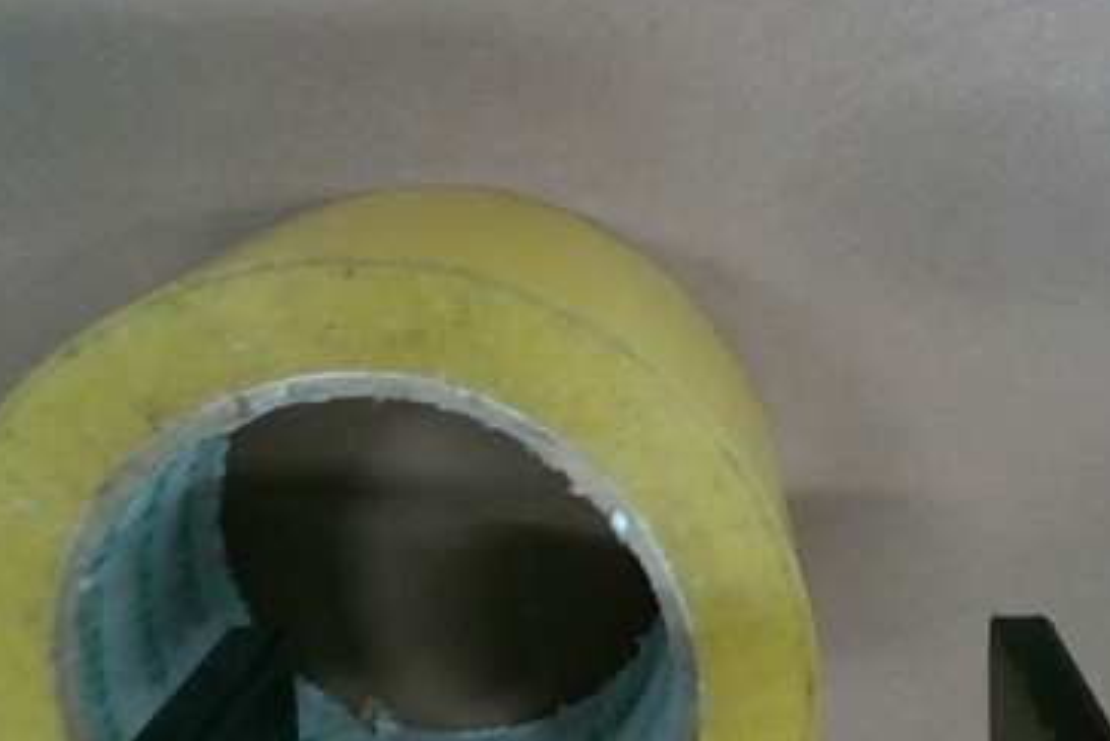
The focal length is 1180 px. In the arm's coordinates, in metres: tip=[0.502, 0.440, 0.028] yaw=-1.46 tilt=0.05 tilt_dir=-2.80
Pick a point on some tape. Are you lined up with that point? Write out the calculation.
Tape: pixel (654, 361)
Where the gripper would land: (649, 574)
Offset right in the image ≈ 0.003 m
Offset up in the image ≈ 0.048 m
Image right, in the arm's axes = (cos(yaw), sin(yaw)) = (cos(-1.46), sin(-1.46)) = (0.111, -0.994)
Image up, in the arm's axes = (-sin(yaw), cos(yaw)) = (0.994, 0.111)
Move = offset right * image right + offset up * image up = 0.003 * (0.111, -0.994) + 0.048 * (0.994, 0.111) = (0.048, 0.002) m
New position = tip + move = (0.502, 0.440) + (0.048, 0.002) = (0.550, 0.442) m
Distance to move = sqrt(0.048^2 + 0.002^2) = 0.048 m
Lined up (within 0.02 m)? 0.048 >= 0.02, so no
